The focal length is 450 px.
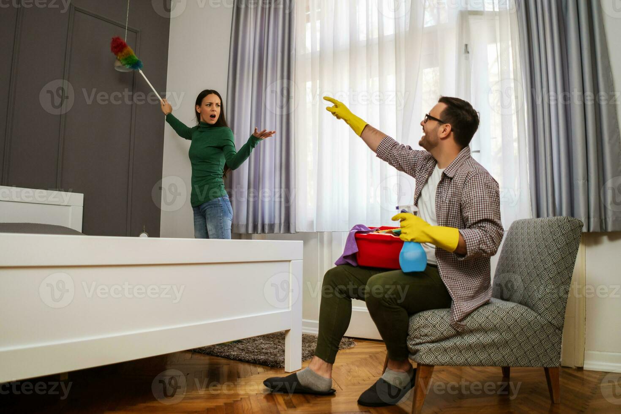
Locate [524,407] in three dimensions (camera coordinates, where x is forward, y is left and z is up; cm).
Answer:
(142, -68, -64)

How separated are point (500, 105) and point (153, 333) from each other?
1841 millimetres

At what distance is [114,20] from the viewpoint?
3359 millimetres

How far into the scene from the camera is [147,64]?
3.59 metres

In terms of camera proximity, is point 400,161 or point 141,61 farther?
point 141,61

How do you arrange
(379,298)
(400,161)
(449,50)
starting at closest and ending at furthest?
(379,298)
(400,161)
(449,50)

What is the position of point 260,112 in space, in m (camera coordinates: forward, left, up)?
(2.94, 0.33, 0.62)

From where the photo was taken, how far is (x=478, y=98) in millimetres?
2205

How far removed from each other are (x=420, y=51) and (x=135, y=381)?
2047 mm

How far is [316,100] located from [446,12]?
0.87 meters

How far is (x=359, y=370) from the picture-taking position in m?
1.88

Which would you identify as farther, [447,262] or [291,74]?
[291,74]

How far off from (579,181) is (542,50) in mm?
617

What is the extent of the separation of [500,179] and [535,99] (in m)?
0.40

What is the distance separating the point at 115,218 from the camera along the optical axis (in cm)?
335

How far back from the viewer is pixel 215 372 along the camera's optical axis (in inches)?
71.3

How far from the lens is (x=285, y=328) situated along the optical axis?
5.74ft

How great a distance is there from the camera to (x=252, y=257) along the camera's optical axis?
1655 millimetres

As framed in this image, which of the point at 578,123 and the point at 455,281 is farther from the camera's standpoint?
the point at 578,123

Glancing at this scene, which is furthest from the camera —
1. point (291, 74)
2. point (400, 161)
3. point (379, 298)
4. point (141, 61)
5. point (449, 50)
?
point (141, 61)

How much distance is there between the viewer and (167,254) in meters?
1.37

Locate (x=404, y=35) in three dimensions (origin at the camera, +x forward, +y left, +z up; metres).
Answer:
(2.46, -0.52, 0.95)

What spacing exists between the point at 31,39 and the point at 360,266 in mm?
2706
